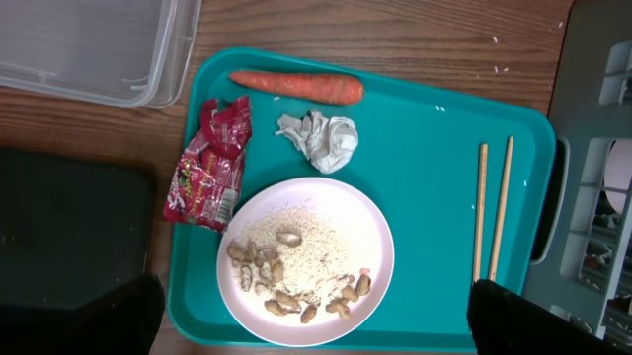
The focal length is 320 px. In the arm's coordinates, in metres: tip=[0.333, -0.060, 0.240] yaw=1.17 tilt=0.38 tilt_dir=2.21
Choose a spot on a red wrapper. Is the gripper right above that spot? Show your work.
Red wrapper: pixel (204, 190)
Spot straight below the gripper: (268, 181)
Gap right in the picture ≈ -0.061 m
Gap up in the picture ≈ -0.005 m
Picture right, in the arm's axes = (cos(yaw), sin(yaw)) = (cos(1.17), sin(1.17)) = (0.390, 0.921)
Picture up, in the arm's axes = (-sin(yaw), cos(yaw)) = (-0.921, 0.390)
Move = gap right × picture right + gap up × picture up = -0.061 × (0.390, 0.921) + (-0.005) × (-0.921, 0.390) = (-0.019, -0.058) m
New position = tip + move = (0.333, -0.060) + (-0.019, -0.058) = (0.314, -0.118) m
Distance to move = √((-0.019)² + (-0.058)²) = 0.061 m
Lined up (within 0.02 m)? 0.061 ≥ 0.02, so no
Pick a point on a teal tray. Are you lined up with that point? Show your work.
Teal tray: pixel (427, 124)
Spot straight below the gripper: (268, 181)
Gap right in the picture ≈ 0.175 m
Gap up in the picture ≈ 0.061 m
Picture right, in the arm's axes = (cos(yaw), sin(yaw)) = (cos(1.17), sin(1.17)) = (0.390, 0.921)
Picture up, in the arm's axes = (-sin(yaw), cos(yaw)) = (-0.921, 0.390)
Move = gap right × picture right + gap up × picture up = 0.175 × (0.390, 0.921) + 0.061 × (-0.921, 0.390) = (0.012, 0.185) m
New position = tip + move = (0.333, -0.060) + (0.012, 0.185) = (0.345, 0.125) m
Distance to move = √(0.012² + 0.185²) = 0.185 m
Lined up (within 0.02 m)? 0.185 ≥ 0.02, so no
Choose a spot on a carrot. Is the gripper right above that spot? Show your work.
Carrot: pixel (337, 89)
Spot straight below the gripper: (268, 181)
Gap right in the picture ≈ 0.063 m
Gap up in the picture ≈ 0.092 m
Picture right, in the arm's axes = (cos(yaw), sin(yaw)) = (cos(1.17), sin(1.17)) = (0.390, 0.921)
Picture up, in the arm's axes = (-sin(yaw), cos(yaw)) = (-0.921, 0.390)
Move = gap right × picture right + gap up × picture up = 0.063 × (0.390, 0.921) + 0.092 × (-0.921, 0.390) = (-0.060, 0.094) m
New position = tip + move = (0.333, -0.060) + (-0.060, 0.094) = (0.273, 0.034) m
Distance to move = √((-0.060)² + 0.094²) = 0.112 m
Lined up (within 0.02 m)? 0.112 ≥ 0.02, so no
